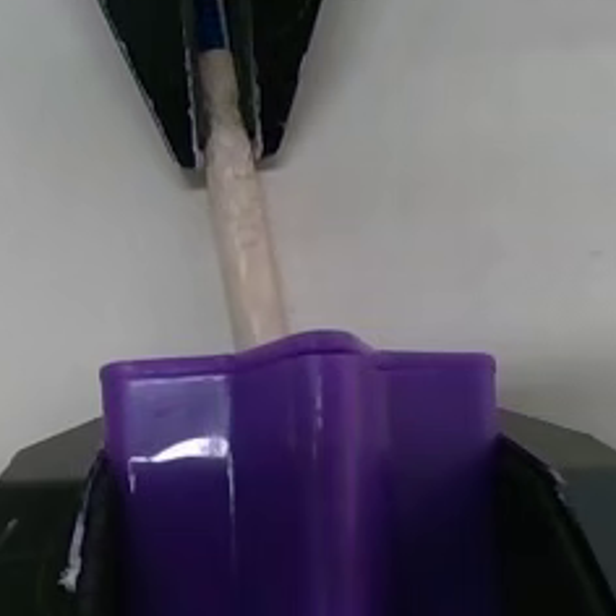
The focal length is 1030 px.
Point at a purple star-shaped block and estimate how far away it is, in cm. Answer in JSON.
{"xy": [298, 536], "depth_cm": 7.5}
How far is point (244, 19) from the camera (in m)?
0.097
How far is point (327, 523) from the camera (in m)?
0.074
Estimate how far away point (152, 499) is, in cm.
8.1
